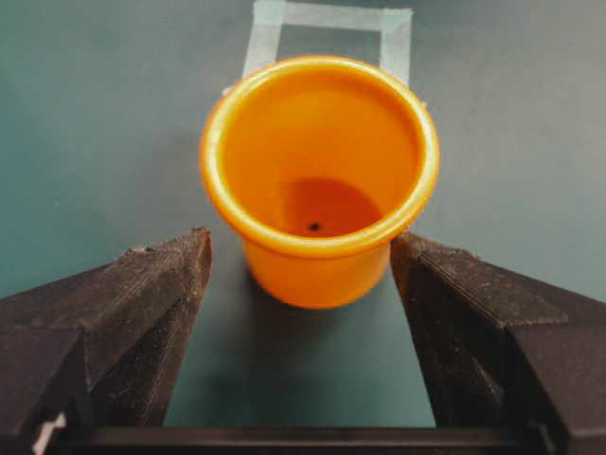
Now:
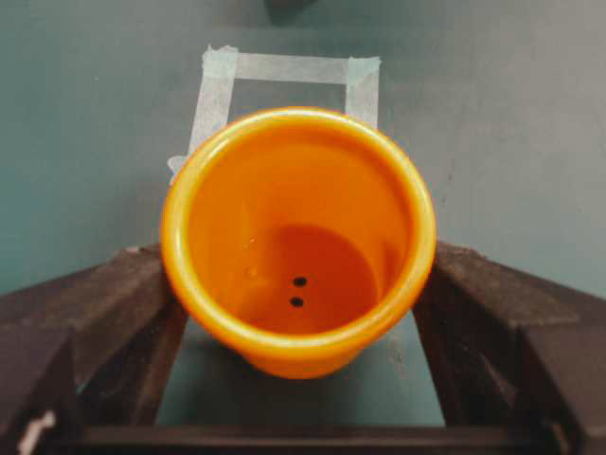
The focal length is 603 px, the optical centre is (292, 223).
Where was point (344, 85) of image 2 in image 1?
[379, 32]
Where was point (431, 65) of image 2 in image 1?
[458, 18]
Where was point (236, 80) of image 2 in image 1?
[284, 25]
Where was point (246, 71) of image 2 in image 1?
[293, 17]
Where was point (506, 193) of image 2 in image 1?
[521, 127]
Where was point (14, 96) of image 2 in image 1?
[87, 32]
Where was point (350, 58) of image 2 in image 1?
[385, 8]
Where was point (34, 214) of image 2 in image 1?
[106, 130]
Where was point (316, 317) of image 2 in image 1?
[359, 201]
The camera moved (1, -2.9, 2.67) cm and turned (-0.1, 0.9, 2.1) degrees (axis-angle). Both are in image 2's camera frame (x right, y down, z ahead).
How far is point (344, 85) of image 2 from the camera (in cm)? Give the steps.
Match in image 1: (379, 32)
Lens distortion: small
Without the rotation = (379, 32) rotated by (0.1, -0.9, -2.1) degrees = (362, 28)
Parallax in y = 28 − 85 = -57 px
Pixels from centre = 28 − 223 = -195 px
Depth = (focal length × move down − pixels from centre × move ahead) / parallax = (603 × (-2.9) − (-195) × 2.67) / (-57) = (-1748.7 − (-520.65)) / (-57) = -1228.05 / (-57) = 21.5 cm
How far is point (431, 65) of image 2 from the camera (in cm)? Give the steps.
Match in image 1: (458, 18)
Lens distortion: small
Without the rotation = (458, 18) rotated by (0.1, -0.9, -2.1) degrees = (440, 12)
Parallax in y = 12 − 65 = -53 px
Pixels from centre = 12 − 223 = -211 px
Depth = (focal length × move down − pixels from centre × move ahead) / parallax = (603 × (-2.9) − (-211) × 2.67) / (-53) = (-1748.7 − (-563.37)) / (-53) = -1185.33 / (-53) = 22.4 cm
